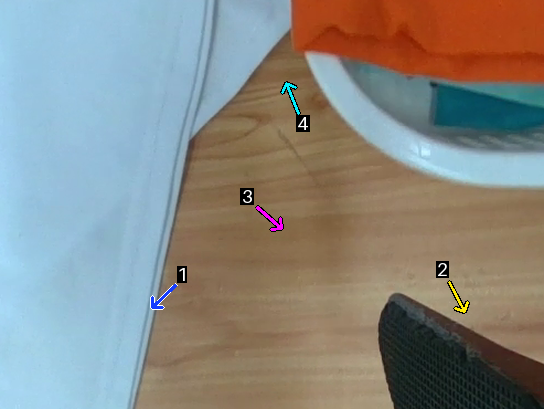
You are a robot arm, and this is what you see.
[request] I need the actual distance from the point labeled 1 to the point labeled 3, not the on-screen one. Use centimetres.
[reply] approx. 7.5 centimetres
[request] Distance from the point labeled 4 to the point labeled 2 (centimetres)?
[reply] approx. 13.6 centimetres
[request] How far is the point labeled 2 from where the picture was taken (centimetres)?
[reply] approx. 34.5 centimetres
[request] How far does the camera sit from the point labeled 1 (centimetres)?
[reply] approx. 34.9 centimetres
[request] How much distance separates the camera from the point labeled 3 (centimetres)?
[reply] approx. 34.8 centimetres
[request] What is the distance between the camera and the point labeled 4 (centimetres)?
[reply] approx. 34.8 centimetres
